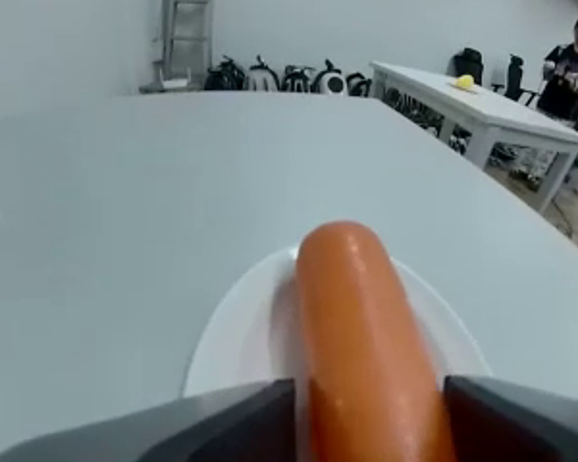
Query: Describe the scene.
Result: A gripper holds an orange, sausage-shaped object over a white plate on a pale table. Behind it are a white table with a yellow object on it, a row of dark and white items along the wall, and a ladder. A person is partly visible at the right edge.
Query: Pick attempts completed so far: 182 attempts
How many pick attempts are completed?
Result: 182 attempts
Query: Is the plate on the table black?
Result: No, the plate is white.
Query: Which has the larger distance to the camera, the spot at (392,45) or the plate at (232,333)?
Result: The spot at (392,45).
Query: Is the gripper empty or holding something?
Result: Holding something
Query: How far apart are the sausage at (368,418) and the plate at (232,333) in real space, point to point? A rough figure will do.
Result: 68 millimetres.
